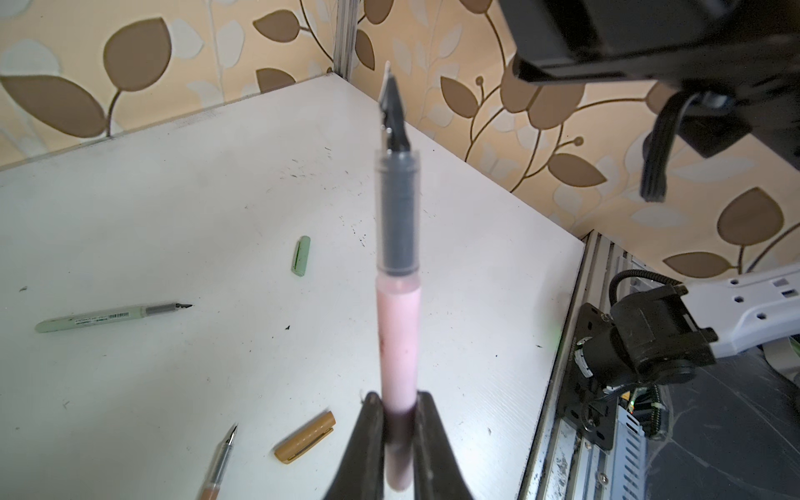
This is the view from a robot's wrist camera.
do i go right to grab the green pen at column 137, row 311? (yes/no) no
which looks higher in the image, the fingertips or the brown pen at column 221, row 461 The fingertips are higher in the image.
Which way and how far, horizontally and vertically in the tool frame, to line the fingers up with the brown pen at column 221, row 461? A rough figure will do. Move the gripper 6 in left and 7 in down.
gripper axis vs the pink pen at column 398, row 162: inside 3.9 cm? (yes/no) no
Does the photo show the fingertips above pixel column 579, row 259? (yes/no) No.
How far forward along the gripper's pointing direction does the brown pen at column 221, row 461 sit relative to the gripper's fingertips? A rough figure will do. Around 3 in to go.
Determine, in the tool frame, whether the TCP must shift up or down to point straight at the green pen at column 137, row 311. Move the gripper down.
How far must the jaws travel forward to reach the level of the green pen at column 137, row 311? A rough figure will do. 7 in along the approach axis.
